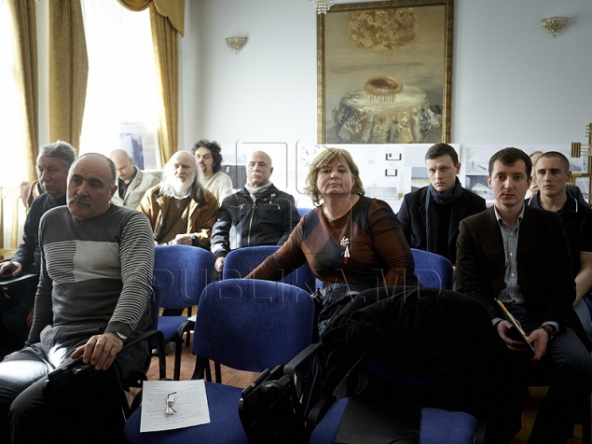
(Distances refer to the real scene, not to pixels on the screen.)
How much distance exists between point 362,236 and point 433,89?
445 centimetres

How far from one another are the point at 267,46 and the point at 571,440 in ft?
18.6

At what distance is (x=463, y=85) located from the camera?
6084 mm

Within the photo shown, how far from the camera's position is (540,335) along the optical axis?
1966mm

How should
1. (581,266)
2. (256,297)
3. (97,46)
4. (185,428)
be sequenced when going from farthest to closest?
(97,46)
(581,266)
(256,297)
(185,428)

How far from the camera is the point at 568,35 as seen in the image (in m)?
5.78

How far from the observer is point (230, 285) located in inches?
80.6

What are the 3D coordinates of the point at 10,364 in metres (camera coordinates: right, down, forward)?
(-1.10, 0.55, 1.93)

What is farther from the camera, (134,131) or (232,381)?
(134,131)

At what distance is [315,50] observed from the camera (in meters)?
6.41

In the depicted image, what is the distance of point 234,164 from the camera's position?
6.73 m

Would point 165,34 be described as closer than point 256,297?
No

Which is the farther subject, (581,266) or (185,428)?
(581,266)

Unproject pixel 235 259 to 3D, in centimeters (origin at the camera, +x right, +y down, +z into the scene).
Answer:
(-33, 20, 269)

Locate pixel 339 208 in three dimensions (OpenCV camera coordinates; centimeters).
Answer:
(21, -6, 235)

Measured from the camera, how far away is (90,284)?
2.05m

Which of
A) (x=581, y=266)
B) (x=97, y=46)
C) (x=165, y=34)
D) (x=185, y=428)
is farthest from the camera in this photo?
(x=165, y=34)

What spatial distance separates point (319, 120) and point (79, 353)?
5.05 metres

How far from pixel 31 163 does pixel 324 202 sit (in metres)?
2.82

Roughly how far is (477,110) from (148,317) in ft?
16.9

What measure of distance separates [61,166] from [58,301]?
2.72ft

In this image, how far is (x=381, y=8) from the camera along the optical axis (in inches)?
243

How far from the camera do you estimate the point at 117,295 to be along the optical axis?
207 cm
